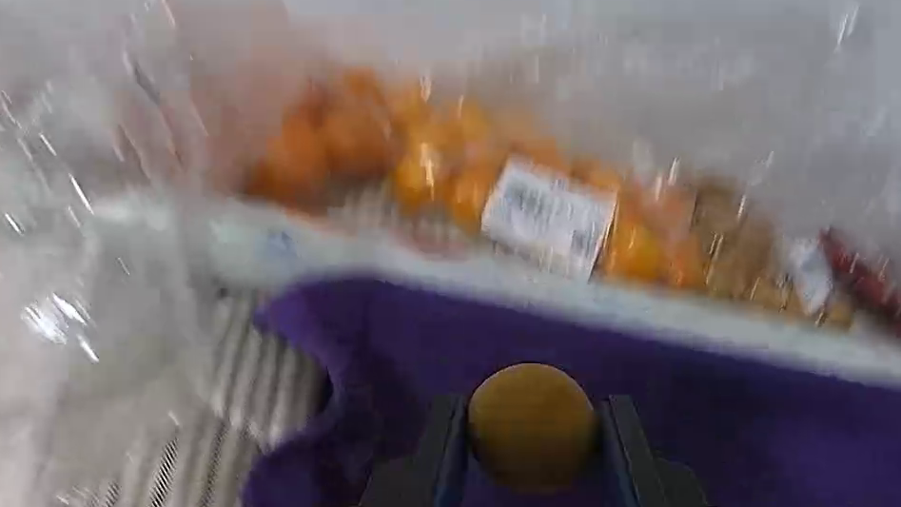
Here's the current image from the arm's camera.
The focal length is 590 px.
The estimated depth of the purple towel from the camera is 23.1 cm.
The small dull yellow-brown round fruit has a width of 2.5 cm.
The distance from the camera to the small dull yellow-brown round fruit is 11.0 cm.
